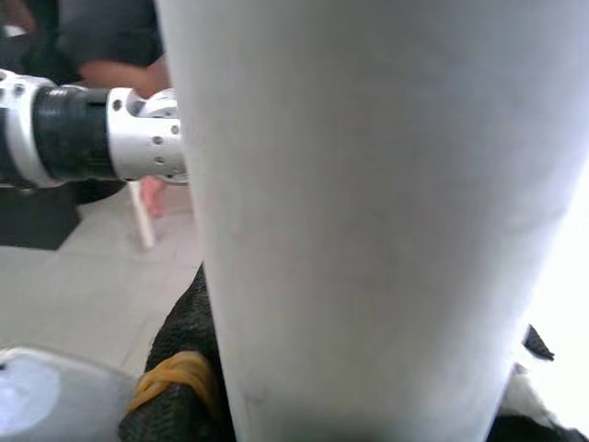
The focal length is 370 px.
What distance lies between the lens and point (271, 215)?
55 mm

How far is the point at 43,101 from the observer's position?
0.728ft

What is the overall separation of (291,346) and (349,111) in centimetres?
3.9

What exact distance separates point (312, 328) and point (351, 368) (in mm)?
10

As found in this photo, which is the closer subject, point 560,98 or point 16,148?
point 560,98

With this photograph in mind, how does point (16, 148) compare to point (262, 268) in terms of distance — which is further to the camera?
point (16, 148)

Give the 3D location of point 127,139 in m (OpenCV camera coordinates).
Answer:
(-0.103, -0.047, 0.226)

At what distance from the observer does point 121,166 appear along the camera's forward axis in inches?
9.17

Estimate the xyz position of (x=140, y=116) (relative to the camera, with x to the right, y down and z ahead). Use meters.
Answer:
(-0.096, -0.062, 0.230)

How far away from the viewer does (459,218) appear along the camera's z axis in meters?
0.05

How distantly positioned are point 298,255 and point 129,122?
209 millimetres

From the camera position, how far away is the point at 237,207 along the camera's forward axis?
0.06 m

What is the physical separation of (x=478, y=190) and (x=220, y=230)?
3.9 centimetres

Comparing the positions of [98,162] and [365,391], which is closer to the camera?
[365,391]

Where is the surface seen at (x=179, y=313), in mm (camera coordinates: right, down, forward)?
(-22, 18, 70)

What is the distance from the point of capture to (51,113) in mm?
220

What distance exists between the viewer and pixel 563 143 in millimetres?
51

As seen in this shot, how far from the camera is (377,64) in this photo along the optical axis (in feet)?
0.15

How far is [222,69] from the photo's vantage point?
2.05 inches
